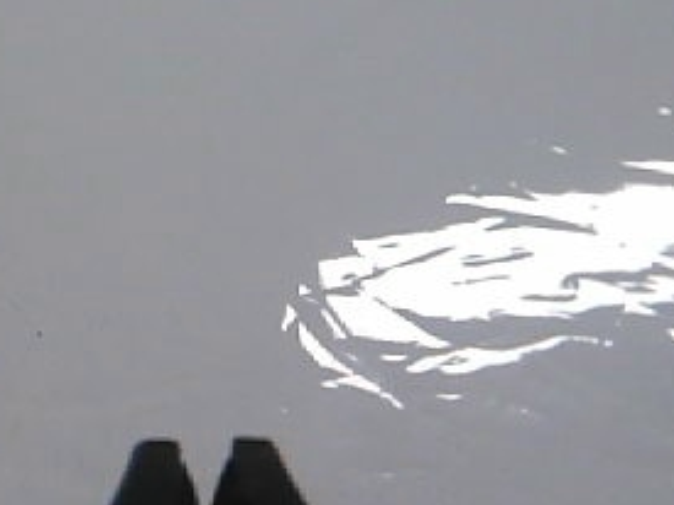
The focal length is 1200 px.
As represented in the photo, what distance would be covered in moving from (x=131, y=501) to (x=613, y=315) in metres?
0.18

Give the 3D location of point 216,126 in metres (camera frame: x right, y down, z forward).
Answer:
(-0.029, -0.030, 0.287)

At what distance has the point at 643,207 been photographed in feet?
0.89

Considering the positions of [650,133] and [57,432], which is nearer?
[57,432]

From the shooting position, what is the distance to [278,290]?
26.7 centimetres

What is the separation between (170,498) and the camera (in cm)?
9.9

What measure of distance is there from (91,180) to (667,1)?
14.4cm

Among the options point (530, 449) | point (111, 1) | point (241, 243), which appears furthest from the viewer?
point (111, 1)

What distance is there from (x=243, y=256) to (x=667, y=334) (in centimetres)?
9.0

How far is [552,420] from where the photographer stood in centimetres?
25.2

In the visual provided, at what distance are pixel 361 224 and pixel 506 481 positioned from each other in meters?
0.06

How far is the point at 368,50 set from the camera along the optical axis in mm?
295

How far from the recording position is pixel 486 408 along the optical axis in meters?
0.25

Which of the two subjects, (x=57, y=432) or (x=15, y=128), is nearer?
(x=57, y=432)

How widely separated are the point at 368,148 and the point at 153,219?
53 mm

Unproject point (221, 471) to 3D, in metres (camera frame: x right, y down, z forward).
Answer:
(-0.010, 0.019, 0.105)

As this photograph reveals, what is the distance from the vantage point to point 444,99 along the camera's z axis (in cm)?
28.8

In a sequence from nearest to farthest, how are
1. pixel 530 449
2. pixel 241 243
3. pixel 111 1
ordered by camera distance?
1. pixel 530 449
2. pixel 241 243
3. pixel 111 1

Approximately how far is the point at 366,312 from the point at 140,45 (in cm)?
9.2

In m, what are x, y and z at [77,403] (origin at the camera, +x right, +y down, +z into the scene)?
(-0.056, 0.033, 0.258)

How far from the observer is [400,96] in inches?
11.36

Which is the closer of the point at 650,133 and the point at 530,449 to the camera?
the point at 530,449

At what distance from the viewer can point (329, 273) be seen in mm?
269
